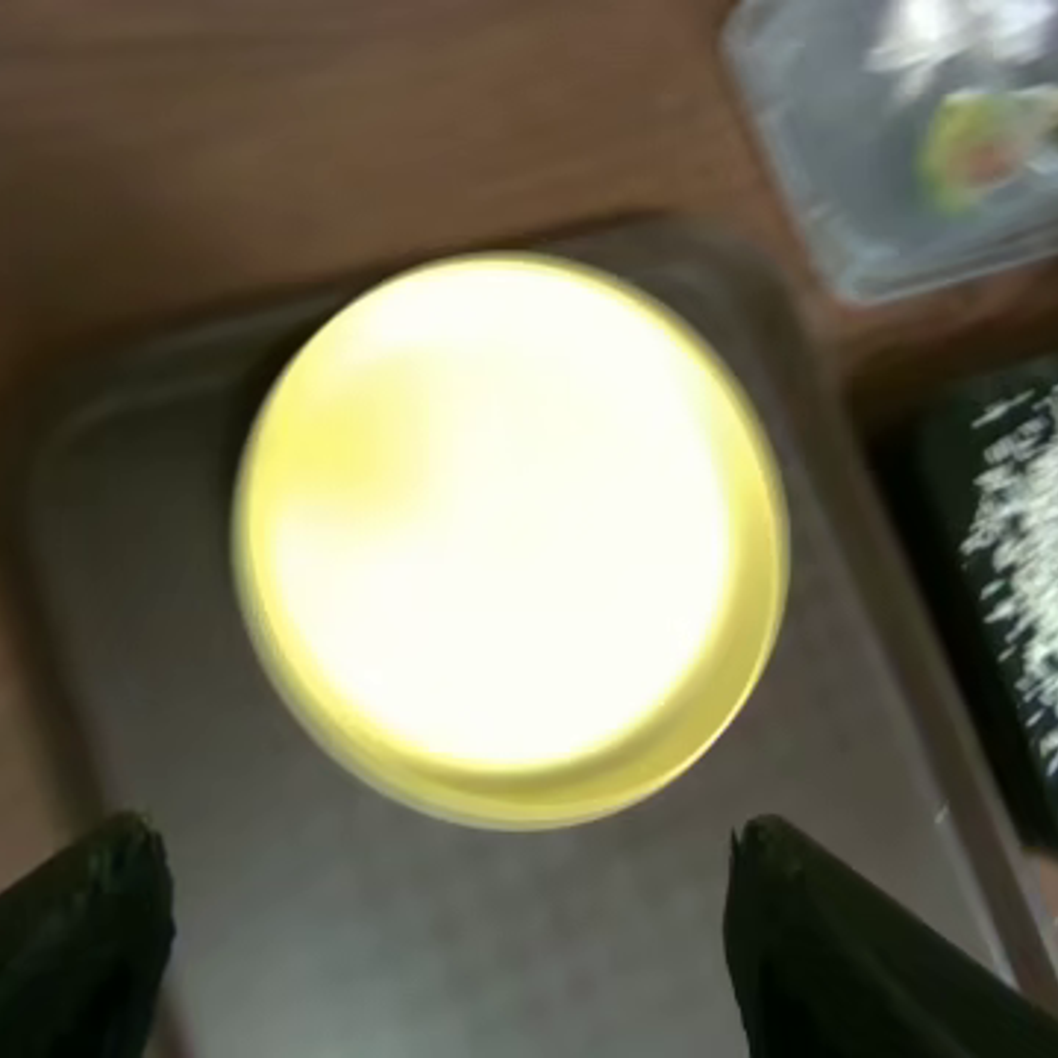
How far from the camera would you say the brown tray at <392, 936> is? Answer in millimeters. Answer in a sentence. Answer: The range from the camera to the brown tray at <392, 936> is 298 millimeters.
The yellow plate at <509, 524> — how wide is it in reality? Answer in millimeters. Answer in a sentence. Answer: The yellow plate at <509, 524> is approximately 192 millimeters in width.
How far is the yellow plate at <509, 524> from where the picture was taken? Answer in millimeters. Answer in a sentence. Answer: The yellow plate at <509, 524> sits 334 millimeters from the camera.
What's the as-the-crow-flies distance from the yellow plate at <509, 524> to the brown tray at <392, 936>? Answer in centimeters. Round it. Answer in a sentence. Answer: The vector from the yellow plate at <509, 524> to the brown tray at <392, 936> has a length of 14 centimeters.
